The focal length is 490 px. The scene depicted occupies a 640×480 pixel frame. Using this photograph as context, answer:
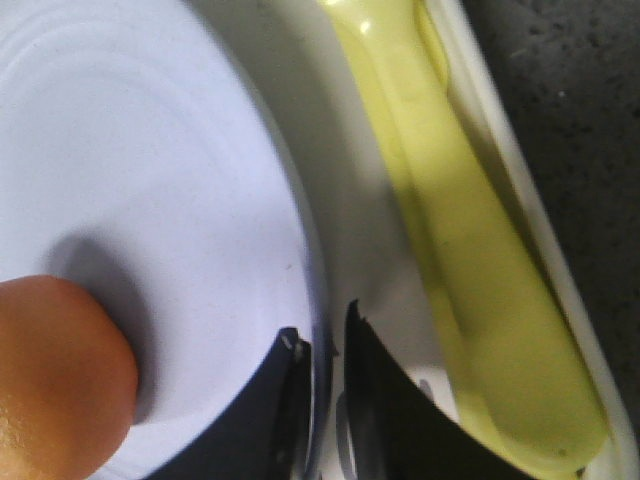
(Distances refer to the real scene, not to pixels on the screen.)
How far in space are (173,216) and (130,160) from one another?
0.99 inches

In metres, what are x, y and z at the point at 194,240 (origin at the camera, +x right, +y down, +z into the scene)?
(-0.039, 0.004, 0.156)

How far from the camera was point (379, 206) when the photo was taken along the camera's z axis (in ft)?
0.43

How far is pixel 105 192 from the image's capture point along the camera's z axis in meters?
0.17

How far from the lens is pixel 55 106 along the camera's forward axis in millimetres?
181

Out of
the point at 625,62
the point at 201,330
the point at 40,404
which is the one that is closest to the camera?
the point at 625,62

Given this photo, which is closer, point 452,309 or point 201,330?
point 452,309

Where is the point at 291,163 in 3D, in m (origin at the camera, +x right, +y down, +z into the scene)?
(-0.007, -0.018, 0.140)

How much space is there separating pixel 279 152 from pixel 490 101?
0.188 feet

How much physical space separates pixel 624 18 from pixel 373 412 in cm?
9.2

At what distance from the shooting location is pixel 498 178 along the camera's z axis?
0.357ft

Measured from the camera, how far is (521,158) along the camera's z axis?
105 millimetres

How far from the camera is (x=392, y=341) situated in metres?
0.14

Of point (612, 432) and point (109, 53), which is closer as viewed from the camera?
point (612, 432)

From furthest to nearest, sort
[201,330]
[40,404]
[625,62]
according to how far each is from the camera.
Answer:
[201,330]
[40,404]
[625,62]

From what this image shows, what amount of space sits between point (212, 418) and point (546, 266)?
4.61 inches

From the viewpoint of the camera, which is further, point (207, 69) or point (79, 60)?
point (79, 60)

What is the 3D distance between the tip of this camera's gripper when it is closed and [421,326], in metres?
0.03

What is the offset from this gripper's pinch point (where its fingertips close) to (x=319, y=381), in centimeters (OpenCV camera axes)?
(-0.2, 0.9, 1.5)

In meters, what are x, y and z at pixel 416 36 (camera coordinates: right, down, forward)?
(0.022, -0.043, 0.112)

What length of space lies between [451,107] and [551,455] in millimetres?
78

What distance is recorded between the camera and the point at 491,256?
109 mm

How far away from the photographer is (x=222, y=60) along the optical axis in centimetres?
14.1

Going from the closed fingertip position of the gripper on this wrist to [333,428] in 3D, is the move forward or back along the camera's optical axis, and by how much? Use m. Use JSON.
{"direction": "forward", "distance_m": 0.033}

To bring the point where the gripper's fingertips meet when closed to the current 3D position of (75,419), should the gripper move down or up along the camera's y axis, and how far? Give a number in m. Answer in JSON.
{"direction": "down", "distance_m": 0.025}

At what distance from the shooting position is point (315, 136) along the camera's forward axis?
0.14 m
